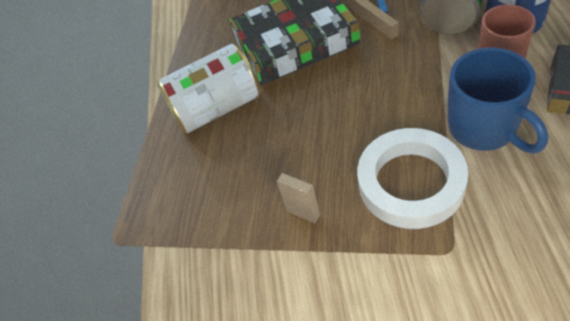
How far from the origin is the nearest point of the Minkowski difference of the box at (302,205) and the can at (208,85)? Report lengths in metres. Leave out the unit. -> 0.148
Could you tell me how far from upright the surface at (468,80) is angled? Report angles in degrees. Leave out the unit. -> 3
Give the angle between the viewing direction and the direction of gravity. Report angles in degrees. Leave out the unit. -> 37
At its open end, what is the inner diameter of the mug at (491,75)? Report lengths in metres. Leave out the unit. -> 0.073
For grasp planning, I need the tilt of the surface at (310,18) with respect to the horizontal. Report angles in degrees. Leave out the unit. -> 0
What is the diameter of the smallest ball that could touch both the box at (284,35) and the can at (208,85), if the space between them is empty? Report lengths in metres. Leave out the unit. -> 0.010
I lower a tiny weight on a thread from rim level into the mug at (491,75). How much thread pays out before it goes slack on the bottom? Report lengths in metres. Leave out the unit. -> 0.077
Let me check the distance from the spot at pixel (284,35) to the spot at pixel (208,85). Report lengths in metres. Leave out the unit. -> 0.136
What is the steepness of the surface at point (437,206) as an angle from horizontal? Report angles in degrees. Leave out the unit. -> 1
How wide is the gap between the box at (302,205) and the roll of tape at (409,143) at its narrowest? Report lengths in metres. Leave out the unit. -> 0.049
